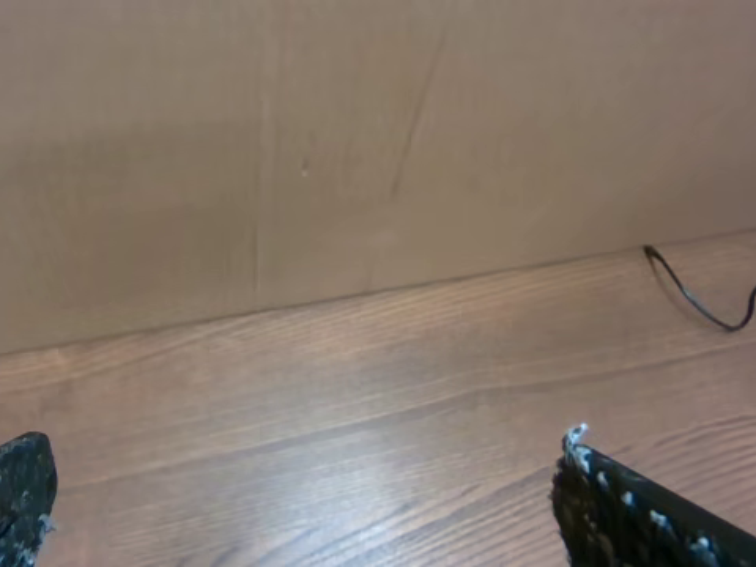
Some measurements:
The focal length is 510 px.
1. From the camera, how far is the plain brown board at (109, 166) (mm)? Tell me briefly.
The camera is 418 millimeters from the plain brown board at (109, 166).
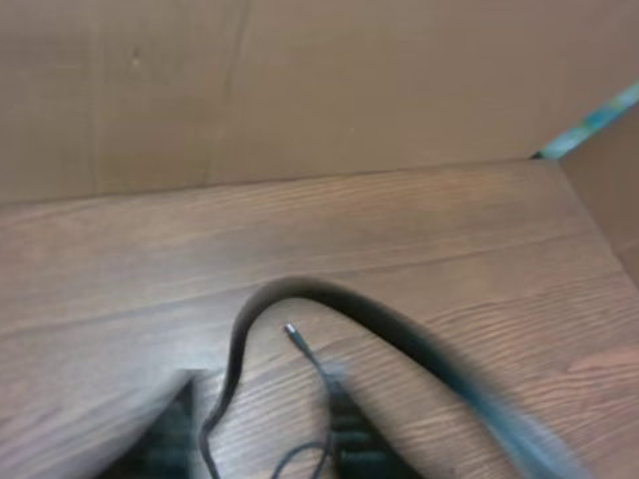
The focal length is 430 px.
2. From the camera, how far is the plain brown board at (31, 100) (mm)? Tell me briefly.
The camera is 418 millimeters from the plain brown board at (31, 100).
